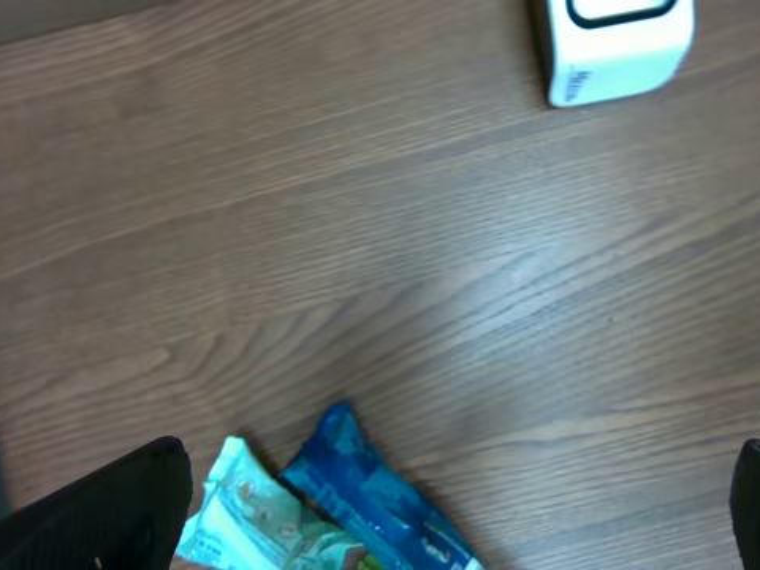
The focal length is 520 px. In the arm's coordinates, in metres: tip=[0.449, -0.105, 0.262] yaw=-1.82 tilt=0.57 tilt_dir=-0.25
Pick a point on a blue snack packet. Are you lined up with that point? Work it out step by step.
Blue snack packet: at (336, 469)
Where the gripper would land: (450, 379)
Error right in the picture ≈ -0.070 m
Error up in the picture ≈ -0.054 m
Picture right, in the arm's axes = (cos(yaw), sin(yaw)) = (cos(-1.82), sin(-1.82)) = (-0.247, -0.969)
Picture up, in the arm's axes = (-sin(yaw), cos(yaw)) = (0.969, -0.247)
Move = error right × picture right + error up × picture up = -0.070 × (-0.247, -0.969) + (-0.054) × (0.969, -0.247) = (-0.035, 0.081) m
New position = tip + move = (0.449, -0.105) + (-0.035, 0.081) = (0.414, -0.024) m
Distance to move = √((-0.035)² + 0.081²) = 0.088 m
Lined up (within 0.02 m)? 0.088 ≥ 0.02, so no
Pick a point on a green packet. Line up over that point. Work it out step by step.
Green packet: at (252, 531)
Where the gripper would land: (450, 379)
Error right in the picture ≈ -0.118 m
Error up in the picture ≈ -0.089 m
Picture right, in the arm's axes = (cos(yaw), sin(yaw)) = (cos(-1.82), sin(-1.82)) = (-0.247, -0.969)
Picture up, in the arm's axes = (-sin(yaw), cos(yaw)) = (0.969, -0.247)
Move = error right × picture right + error up × picture up = -0.118 × (-0.247, -0.969) + (-0.089) × (0.969, -0.247) = (-0.057, 0.136) m
New position = tip + move = (0.449, -0.105) + (-0.057, 0.136) = (0.392, 0.031) m
Distance to move = √((-0.057)² + 0.136²) = 0.147 m
Already lined up (within 0.02 m)? 0.147 ≥ 0.02, so no
